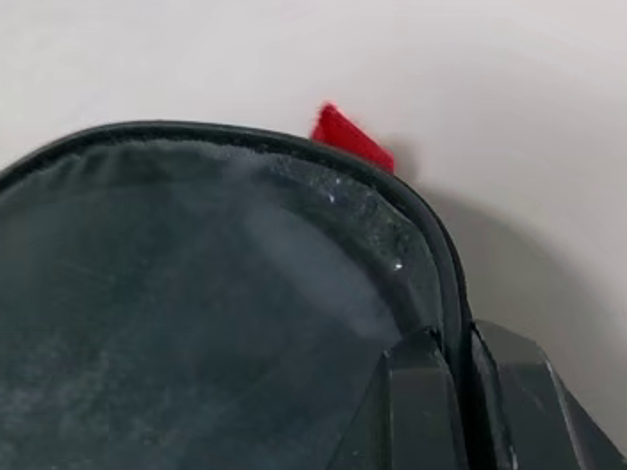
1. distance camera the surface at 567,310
That's 12.7 cm.
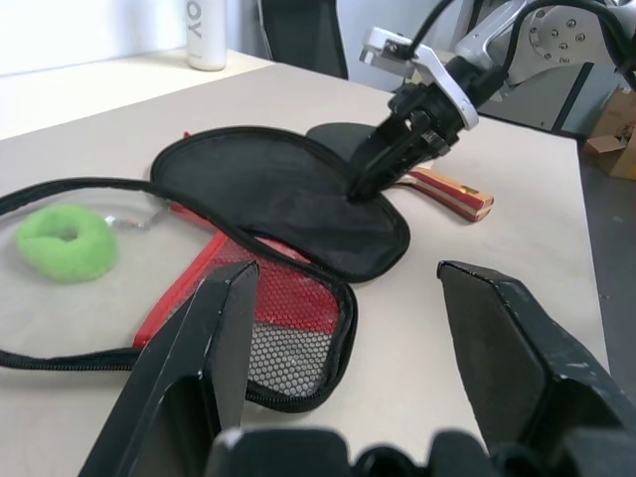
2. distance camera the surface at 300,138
That's 46.6 cm.
